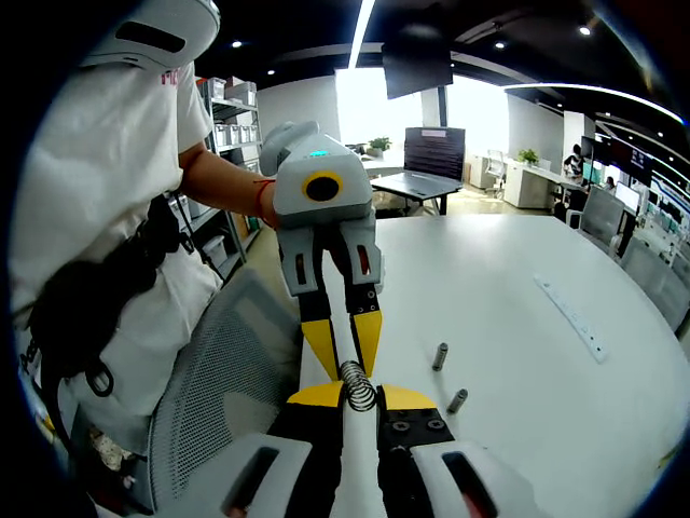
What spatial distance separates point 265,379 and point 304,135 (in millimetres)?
326

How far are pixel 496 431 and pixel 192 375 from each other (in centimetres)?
40.1

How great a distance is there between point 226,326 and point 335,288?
0.863 feet

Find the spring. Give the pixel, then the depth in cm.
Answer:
(356, 384), 11.7 cm

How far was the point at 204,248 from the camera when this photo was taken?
5.255 ft

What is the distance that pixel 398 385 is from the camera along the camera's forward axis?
12.06 inches

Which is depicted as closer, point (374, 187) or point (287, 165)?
point (287, 165)

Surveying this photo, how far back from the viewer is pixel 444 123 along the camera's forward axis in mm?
764

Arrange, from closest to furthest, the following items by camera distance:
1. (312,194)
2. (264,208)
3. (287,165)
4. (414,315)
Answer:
(287,165) < (312,194) < (264,208) < (414,315)

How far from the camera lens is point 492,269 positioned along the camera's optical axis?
1.692 feet

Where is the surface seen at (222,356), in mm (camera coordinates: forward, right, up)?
(262, -183, -112)

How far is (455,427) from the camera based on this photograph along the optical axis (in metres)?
0.236

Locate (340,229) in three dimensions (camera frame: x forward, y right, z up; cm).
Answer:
(18.8, -1.3, 3.8)

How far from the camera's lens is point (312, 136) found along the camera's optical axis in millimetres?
149

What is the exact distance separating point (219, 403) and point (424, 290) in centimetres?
42.9

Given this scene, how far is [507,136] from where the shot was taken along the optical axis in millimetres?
3372

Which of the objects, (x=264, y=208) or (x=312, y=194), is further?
(x=264, y=208)

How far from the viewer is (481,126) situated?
335.4 centimetres
